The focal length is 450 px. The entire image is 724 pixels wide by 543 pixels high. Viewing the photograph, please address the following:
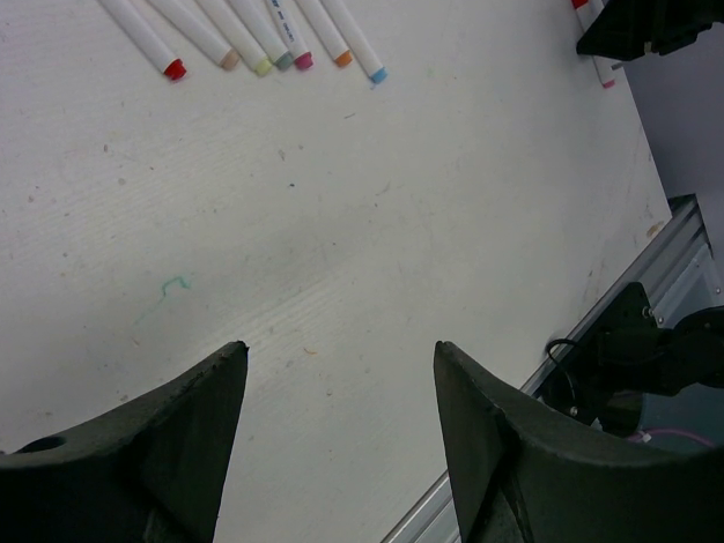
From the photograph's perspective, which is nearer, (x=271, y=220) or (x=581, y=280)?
(x=271, y=220)

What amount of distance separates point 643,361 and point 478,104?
27.1cm

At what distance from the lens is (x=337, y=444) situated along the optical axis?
305 millimetres

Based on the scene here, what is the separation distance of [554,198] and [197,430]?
1.396 feet

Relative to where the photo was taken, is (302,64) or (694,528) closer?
(694,528)

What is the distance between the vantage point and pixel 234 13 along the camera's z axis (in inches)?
11.00

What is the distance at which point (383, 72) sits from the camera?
0.33 meters

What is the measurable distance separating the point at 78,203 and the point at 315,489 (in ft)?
0.73

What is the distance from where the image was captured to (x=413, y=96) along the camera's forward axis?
0.36 meters

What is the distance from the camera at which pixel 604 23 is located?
43.9 cm

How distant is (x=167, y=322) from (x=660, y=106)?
2.038 ft

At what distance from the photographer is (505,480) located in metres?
0.08

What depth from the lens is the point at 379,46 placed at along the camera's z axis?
1.120 feet

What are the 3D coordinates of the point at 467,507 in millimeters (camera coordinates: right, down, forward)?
(25, 55, 104)

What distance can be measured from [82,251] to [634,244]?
1.783 ft

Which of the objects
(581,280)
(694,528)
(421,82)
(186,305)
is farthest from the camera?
(581,280)

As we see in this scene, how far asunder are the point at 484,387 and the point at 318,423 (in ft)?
0.72

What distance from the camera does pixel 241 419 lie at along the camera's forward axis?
272 mm

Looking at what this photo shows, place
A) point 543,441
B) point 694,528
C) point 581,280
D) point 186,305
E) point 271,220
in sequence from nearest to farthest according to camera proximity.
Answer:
point 694,528
point 543,441
point 186,305
point 271,220
point 581,280

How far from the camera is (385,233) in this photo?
1.098 feet

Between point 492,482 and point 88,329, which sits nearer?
point 492,482

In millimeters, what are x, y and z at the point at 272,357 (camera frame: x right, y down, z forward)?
(-56, 54, 285)

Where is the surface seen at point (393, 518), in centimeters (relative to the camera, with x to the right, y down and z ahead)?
(2.3, 18.0, 32.5)
